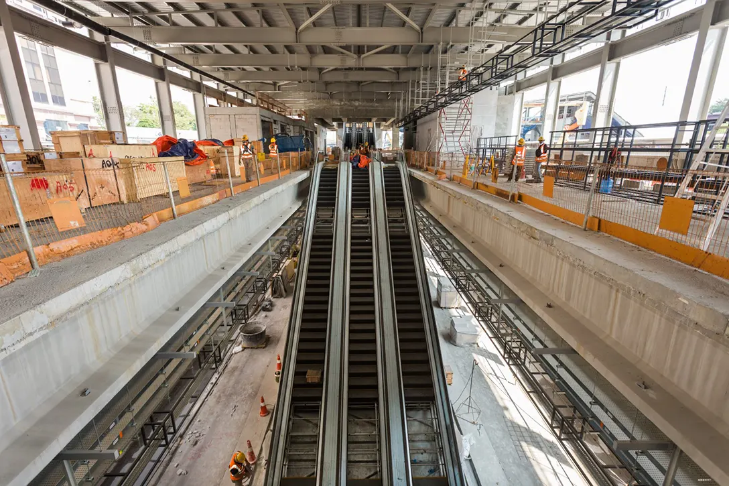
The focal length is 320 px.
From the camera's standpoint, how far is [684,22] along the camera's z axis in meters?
9.87

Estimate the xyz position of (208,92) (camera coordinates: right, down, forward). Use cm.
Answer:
(-1205, -1156, 2467)

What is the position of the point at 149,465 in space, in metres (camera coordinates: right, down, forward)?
(-4.36, 4.50, 6.48)

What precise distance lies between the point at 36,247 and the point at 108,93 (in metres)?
15.5

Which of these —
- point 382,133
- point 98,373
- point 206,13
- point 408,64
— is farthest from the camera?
point 382,133

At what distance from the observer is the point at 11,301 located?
8.21 ft

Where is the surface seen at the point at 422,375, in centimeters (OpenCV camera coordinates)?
(122, 278, 675)

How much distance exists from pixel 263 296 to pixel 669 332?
1066cm

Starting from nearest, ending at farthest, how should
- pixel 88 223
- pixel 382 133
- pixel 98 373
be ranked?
pixel 98 373 < pixel 88 223 < pixel 382 133

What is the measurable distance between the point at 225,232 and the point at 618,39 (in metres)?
16.6

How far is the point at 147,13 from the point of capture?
1191cm

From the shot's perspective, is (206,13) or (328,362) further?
(206,13)

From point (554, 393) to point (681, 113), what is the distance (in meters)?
10.8

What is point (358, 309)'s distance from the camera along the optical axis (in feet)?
25.9

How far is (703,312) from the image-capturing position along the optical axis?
2.36 meters

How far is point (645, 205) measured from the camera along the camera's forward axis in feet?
19.4

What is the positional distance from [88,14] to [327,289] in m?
15.3

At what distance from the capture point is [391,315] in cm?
756

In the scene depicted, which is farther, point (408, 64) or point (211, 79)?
point (211, 79)

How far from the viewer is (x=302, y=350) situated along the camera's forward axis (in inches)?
282

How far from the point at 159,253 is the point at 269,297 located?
1056 centimetres

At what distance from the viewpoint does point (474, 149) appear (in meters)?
17.0

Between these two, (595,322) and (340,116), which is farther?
(340,116)
